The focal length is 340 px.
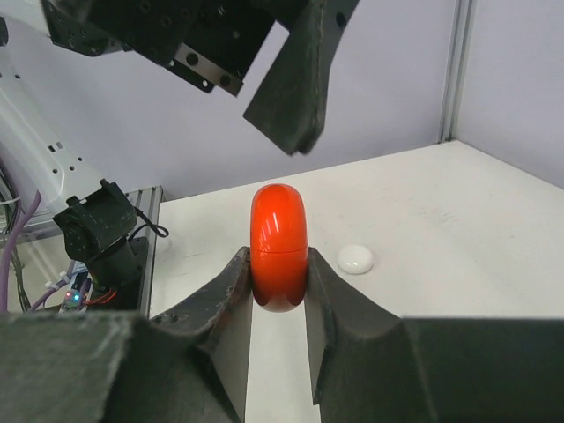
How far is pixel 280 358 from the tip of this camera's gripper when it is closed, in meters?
0.261

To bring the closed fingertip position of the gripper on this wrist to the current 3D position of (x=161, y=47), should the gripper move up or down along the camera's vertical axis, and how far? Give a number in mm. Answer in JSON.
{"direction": "up", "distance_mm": 95}

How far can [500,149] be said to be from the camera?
73.2 cm

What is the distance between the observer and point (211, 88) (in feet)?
0.609

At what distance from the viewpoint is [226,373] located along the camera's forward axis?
67 mm

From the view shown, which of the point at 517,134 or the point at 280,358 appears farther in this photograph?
the point at 517,134

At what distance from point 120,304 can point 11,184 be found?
43.7cm

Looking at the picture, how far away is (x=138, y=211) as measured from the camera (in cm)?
48.8

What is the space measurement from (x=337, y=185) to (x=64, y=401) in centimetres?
67.3

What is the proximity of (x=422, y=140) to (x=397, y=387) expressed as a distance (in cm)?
93.9

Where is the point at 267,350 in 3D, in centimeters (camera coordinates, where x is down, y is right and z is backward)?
(15.2, -1.8, -38.1)

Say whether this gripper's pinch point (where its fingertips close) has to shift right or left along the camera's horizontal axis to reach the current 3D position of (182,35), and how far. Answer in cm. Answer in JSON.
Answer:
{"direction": "left", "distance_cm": 4.6}

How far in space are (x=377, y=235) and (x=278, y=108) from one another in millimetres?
425

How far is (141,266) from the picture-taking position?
0.519m

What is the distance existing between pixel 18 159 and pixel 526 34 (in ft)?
2.723

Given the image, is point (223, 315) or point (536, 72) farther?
point (536, 72)

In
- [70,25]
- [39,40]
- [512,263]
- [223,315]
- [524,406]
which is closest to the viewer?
[524,406]

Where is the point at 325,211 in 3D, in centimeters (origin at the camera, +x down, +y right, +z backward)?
(-0.3, 7.5, -60.8)

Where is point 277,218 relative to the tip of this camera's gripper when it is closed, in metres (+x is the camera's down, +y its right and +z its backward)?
(-0.016, -0.001, 0.031)

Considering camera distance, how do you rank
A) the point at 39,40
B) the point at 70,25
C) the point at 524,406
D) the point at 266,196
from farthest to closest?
the point at 39,40 → the point at 70,25 → the point at 266,196 → the point at 524,406

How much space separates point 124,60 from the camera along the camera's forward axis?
2.089ft

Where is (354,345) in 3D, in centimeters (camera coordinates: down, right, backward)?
(1.9, 1.0, -5.0)

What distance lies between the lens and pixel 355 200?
0.632 metres

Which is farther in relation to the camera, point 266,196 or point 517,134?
point 517,134

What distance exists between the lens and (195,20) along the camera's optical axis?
0.171 meters

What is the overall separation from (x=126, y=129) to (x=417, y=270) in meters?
0.609

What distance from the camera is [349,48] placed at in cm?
72.7
